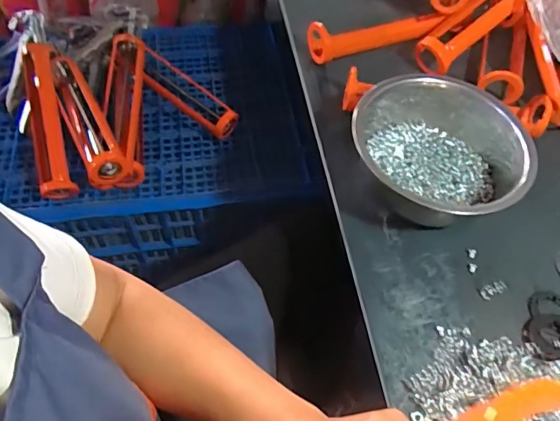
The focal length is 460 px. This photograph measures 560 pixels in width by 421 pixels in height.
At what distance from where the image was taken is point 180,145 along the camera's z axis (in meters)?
0.818

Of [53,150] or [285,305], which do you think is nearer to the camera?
[285,305]

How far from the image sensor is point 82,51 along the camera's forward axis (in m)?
0.822

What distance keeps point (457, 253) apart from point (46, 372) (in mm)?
401

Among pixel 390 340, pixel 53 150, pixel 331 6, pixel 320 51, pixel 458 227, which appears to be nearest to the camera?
pixel 390 340

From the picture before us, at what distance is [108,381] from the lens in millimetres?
291

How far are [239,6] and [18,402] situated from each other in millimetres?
989

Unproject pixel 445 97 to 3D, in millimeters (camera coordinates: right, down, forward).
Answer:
(196, -134, 547)

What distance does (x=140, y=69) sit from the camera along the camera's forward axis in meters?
0.818

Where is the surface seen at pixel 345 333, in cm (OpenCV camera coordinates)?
(8.5, 16.0, 59.8)

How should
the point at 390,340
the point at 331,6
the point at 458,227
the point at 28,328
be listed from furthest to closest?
the point at 331,6, the point at 458,227, the point at 390,340, the point at 28,328

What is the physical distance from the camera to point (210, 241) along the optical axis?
2.786 ft

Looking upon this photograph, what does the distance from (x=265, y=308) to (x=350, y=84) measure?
0.971 feet

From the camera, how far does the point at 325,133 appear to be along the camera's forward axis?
1.932 ft

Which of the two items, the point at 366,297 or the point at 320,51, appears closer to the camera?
the point at 366,297

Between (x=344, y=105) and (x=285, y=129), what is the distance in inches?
8.77

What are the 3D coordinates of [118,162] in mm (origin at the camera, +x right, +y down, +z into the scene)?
(-229, -67, 649)

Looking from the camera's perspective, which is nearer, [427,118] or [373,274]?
[373,274]

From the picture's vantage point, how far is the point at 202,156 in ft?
2.644

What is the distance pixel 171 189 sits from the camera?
2.507 ft

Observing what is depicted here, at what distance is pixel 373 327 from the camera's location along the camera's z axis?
1.429 ft

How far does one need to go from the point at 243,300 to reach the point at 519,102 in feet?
1.444

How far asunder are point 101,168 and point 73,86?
21.1 cm
